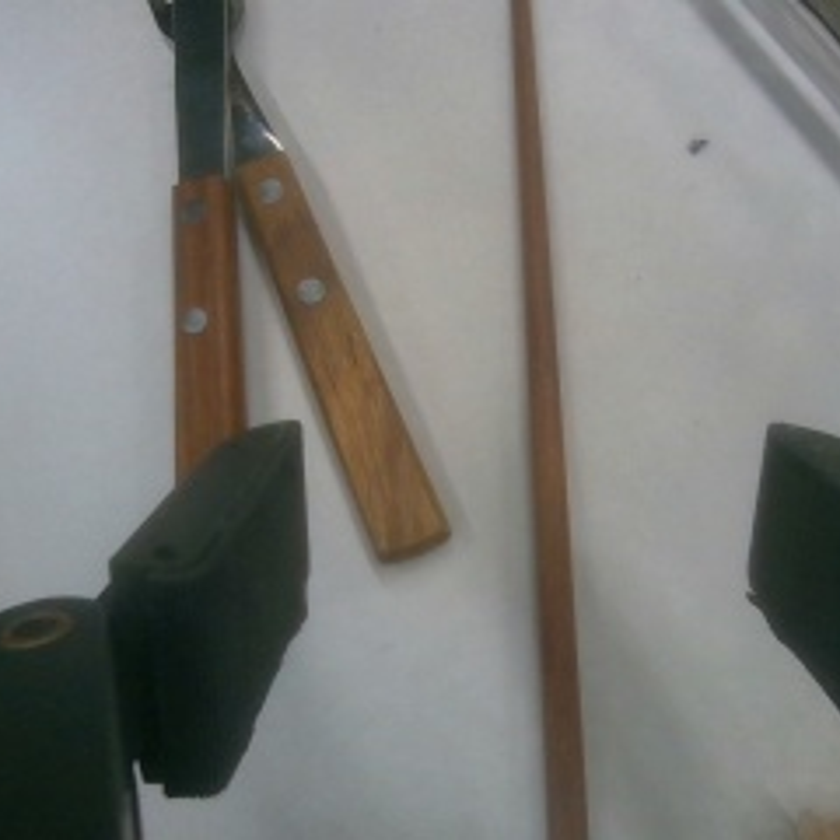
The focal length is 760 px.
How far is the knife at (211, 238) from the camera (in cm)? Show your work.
Actual size ≈ 1.3 cm
Opposite edges: (176, 239), (232, 238)
Apparent size = sqrt((232 - 176)^2 + (239 - 238)^2) = 56 px
Distance from the camera = focal length * actual size / apparent size = 760 * 1.3 / 56 = 17.6 cm
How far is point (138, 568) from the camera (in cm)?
6.8
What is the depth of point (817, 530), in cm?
8.5
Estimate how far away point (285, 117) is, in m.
0.194
